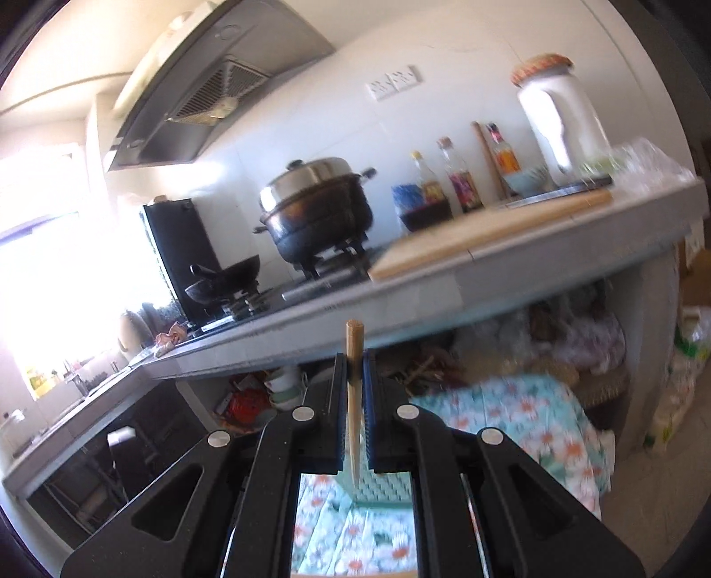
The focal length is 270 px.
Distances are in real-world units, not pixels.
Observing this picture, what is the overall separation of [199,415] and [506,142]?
1.49 m

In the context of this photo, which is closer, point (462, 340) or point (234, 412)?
point (462, 340)

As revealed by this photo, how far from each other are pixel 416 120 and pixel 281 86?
57.3cm

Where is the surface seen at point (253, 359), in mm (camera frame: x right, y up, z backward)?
(-212, -142, -553)

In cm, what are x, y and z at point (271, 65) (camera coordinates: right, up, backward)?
(-30.3, 85.8, -72.4)

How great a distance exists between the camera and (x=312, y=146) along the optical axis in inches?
35.89

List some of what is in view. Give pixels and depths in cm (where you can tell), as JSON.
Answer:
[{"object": "cutting board", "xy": [489, 231], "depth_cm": 35.5}, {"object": "basket", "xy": [378, 484], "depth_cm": 30.7}, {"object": "chopstick", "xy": [354, 400]}]

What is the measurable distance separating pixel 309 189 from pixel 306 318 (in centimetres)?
29.2

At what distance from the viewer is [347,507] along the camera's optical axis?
34.5 cm

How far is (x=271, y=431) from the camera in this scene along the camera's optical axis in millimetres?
67

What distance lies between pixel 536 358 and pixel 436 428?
25.82 inches

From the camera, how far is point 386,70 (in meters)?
0.72

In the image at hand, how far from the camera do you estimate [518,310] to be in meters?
0.55

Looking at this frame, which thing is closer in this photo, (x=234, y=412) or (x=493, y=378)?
(x=493, y=378)

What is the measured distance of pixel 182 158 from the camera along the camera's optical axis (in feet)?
3.35

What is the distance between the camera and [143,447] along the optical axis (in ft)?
2.94

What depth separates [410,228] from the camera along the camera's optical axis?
28.63 inches

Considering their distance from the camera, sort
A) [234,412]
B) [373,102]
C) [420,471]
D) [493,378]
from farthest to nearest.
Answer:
[234,412], [373,102], [493,378], [420,471]
